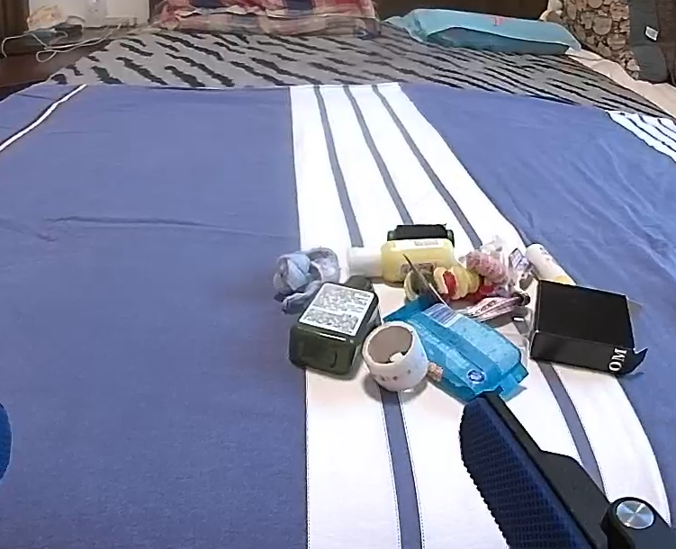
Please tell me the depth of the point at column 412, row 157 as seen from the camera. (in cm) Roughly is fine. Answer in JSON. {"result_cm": 66}
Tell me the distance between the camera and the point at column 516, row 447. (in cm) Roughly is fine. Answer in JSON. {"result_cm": 9}
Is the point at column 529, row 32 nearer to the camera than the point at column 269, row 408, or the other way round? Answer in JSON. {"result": "point at column 269, row 408"}
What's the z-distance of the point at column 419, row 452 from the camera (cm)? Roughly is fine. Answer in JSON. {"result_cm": 28}
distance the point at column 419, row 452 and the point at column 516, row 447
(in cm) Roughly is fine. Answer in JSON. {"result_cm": 20}
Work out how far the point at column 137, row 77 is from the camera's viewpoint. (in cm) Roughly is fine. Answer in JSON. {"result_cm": 100}
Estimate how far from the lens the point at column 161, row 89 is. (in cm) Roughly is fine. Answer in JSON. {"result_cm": 90}
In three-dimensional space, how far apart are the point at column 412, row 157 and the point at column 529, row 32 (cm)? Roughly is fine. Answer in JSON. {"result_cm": 122}
